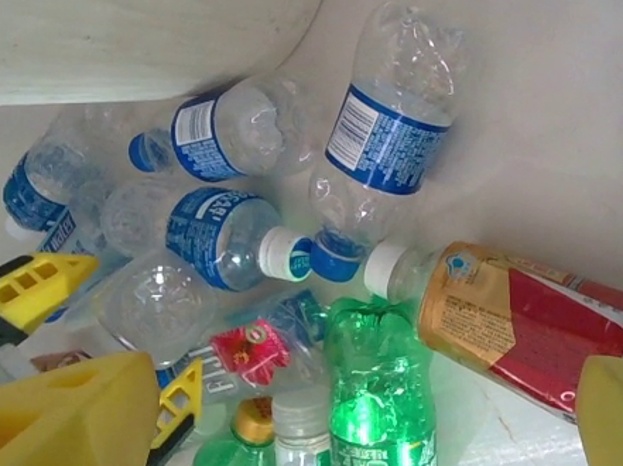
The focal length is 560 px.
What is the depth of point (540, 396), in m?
0.241
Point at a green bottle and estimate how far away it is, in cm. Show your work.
Position in the image: (377, 437)
Opposite edges: (330, 412), (434, 406)
Size in pixels = √((434 - 330)² + (412 - 406)²) = 104 px
True size ≈ 5.9 cm
Depth = focal length × true size / size in pixels = 560 × 5.9 / 104 = 31.8 cm
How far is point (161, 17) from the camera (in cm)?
25.7
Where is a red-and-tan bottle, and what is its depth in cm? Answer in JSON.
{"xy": [519, 317], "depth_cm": 24.4}
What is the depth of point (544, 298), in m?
0.244
